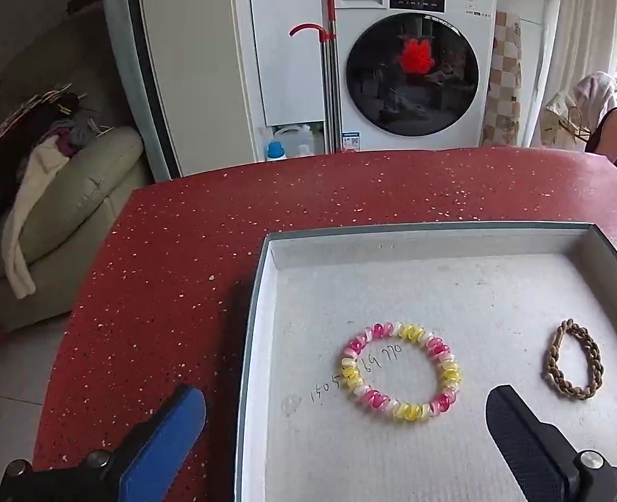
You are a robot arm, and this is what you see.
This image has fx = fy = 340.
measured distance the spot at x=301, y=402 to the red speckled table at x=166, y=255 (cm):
20.1
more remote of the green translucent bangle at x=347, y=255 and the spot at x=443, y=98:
No green translucent bangle in this image.
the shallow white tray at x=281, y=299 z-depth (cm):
24.2
